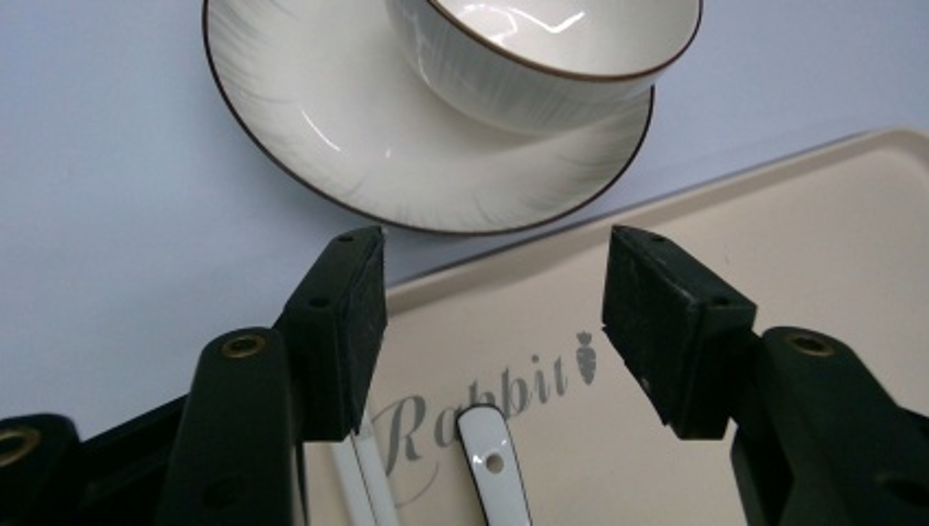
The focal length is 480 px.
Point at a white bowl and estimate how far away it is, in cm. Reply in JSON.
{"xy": [537, 64], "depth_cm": 14.0}
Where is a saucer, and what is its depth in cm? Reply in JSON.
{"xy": [334, 106], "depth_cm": 19.6}
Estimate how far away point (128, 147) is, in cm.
17.9
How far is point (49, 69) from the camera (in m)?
0.184
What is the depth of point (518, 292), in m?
0.189
